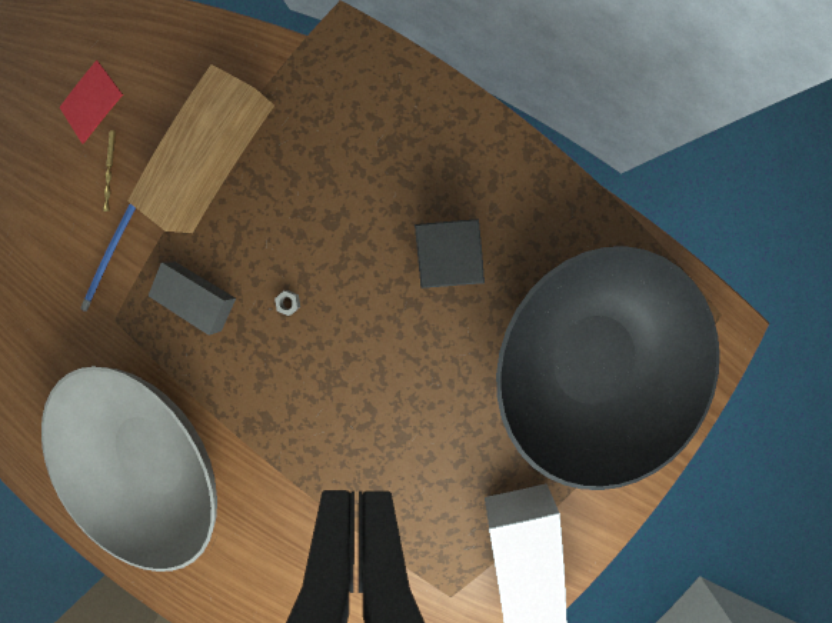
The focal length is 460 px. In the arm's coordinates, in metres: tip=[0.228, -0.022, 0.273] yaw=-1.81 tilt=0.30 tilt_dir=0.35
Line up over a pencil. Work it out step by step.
Pencil: pixel (107, 257)
Spot straight below the gripper: (414, 337)
Gap right in the image ≈ -0.265 m
Gap up in the image ≈ 0.059 m
Image right, in the arm's axes = (cos(yaw), sin(yaw)) = (cos(-1.81), sin(-1.81)) = (-0.237, -0.972)
Image up, in the arm's axes = (-sin(yaw), cos(yaw)) = (0.972, -0.237)
Move = gap right × image right + gap up × image up = -0.265 × (-0.237, -0.972) + 0.059 × (0.972, -0.237) = (0.120, 0.244) m
New position = tip + move = (0.228, -0.022) + (0.120, 0.244) = (0.348, 0.222) m
Distance to move = √(0.120² + 0.244²) = 0.272 m
Lined up before the move (within 0.02 m)? 0.272 ≥ 0.02, so no
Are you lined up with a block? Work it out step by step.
Block: pixel (449, 253)
Spot straight below the gripper: (414, 337)
Gap right in the image ≈ 0.022 m
Gap up in the image ≈ 0.060 m
Image right, in the arm's axes = (cos(yaw), sin(yaw)) = (cos(-1.81), sin(-1.81)) = (-0.237, -0.972)
Image up, in the arm's axes = (-sin(yaw), cos(yaw)) = (0.972, -0.237)
Move = gap right × image right + gap up × image up = 0.022 × (-0.237, -0.972) + 0.060 × (0.972, -0.237) = (0.053, -0.036) m
New position = tip + move = (0.228, -0.022) + (0.053, -0.036) = (0.281, -0.058) m
Distance to move = √(0.053² + (-0.036)²) = 0.064 m
Lined up (within 0.02 m)? 0.064 ≥ 0.02, so no
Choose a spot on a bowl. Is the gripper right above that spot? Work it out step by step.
Bowl: pixel (608, 367)
Spot straight below the gripper: (414, 337)
Gap right in the image ≈ 0.147 m
Gap up in the image ≈ -0.016 m
Image right, in the arm's axes = (cos(yaw), sin(yaw)) = (cos(-1.81), sin(-1.81)) = (-0.237, -0.972)
Image up, in the arm's axes = (-sin(yaw), cos(yaw)) = (0.972, -0.237)
Move = gap right × image right + gap up × image up = 0.147 × (-0.237, -0.972) + (-0.016) × (0.972, -0.237) = (-0.050, -0.139) m
New position = tip + move = (0.228, -0.022) + (-0.050, -0.139) = (0.178, -0.161) m
Distance to move = √((-0.050)² + (-0.139)²) = 0.148 m
Lined up (within 0.02 m)? 0.148 ≥ 0.02, so no
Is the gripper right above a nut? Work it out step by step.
Nut: pixel (280, 305)
Spot straight below the gripper: (414, 337)
Gap right in the image ≈ -0.099 m
Gap up in the image ≈ 0.020 m
Image right, in the arm's axes = (cos(yaw), sin(yaw)) = (cos(-1.81), sin(-1.81)) = (-0.237, -0.972)
Image up, in the arm's axes = (-sin(yaw), cos(yaw)) = (0.972, -0.237)
Move = gap right × image right + gap up × image up = -0.099 × (-0.237, -0.972) + 0.020 × (0.972, -0.237) = (0.043, 0.091) m
New position = tip + move = (0.228, -0.022) + (0.043, 0.091) = (0.271, 0.069) m
Distance to move = √(0.043² + 0.091²) = 0.101 m
Lined up (within 0.02 m)? 0.101 ≥ 0.02, so no
